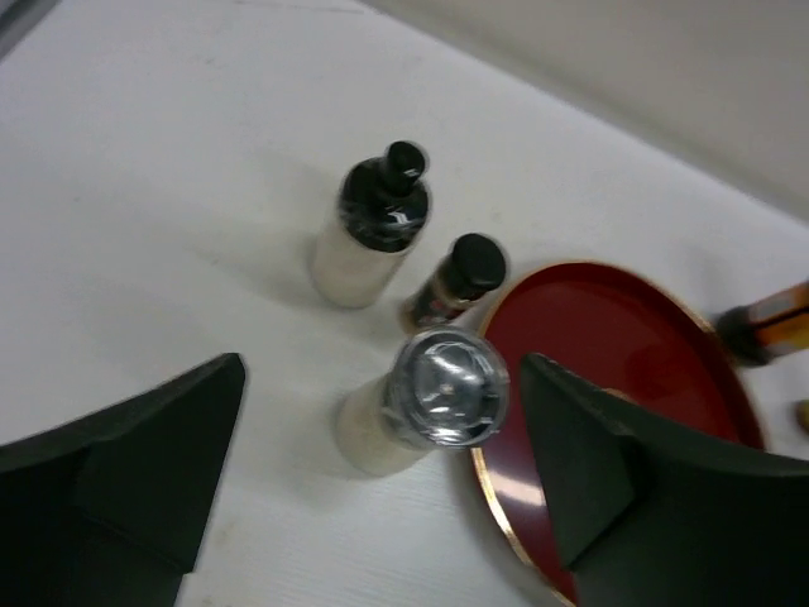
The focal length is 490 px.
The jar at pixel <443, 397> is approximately 4.9 cm in width.
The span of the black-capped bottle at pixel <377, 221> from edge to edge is 5.4 cm.
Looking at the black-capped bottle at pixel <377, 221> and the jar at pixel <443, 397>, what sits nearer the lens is the jar.
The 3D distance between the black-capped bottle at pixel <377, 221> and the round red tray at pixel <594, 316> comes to 26.6 cm.
